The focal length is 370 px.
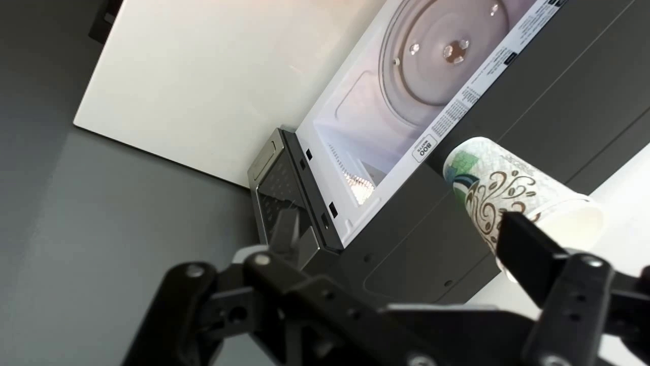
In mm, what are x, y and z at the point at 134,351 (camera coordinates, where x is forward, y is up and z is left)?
(80, -36, 41)

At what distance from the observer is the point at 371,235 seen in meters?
0.419

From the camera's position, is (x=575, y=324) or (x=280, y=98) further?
(x=280, y=98)

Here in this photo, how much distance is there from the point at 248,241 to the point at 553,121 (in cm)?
46.3

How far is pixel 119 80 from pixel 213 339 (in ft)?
1.756

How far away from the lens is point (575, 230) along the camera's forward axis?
29.2 centimetres

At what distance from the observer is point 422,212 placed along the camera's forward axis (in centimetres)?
42.1

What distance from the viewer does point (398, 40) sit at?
1.812 feet

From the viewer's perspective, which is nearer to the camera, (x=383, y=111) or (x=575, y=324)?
(x=575, y=324)

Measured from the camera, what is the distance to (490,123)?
1.216 feet

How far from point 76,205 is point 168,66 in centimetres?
22.6

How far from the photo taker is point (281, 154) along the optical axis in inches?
22.75

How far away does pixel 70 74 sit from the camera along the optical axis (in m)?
0.646

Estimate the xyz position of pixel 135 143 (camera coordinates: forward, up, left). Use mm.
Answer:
(594, 66, 304)

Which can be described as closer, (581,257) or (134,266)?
(581,257)

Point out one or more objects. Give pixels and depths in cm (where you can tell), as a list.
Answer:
- white counter (203, 86): 57.1 cm
- microwave (416, 218): 42.4 cm
- patterned cup (500, 193): 30.9 cm
- glass turntable (431, 71)

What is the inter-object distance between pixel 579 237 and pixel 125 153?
1.971ft

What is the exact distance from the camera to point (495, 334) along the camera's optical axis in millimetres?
87
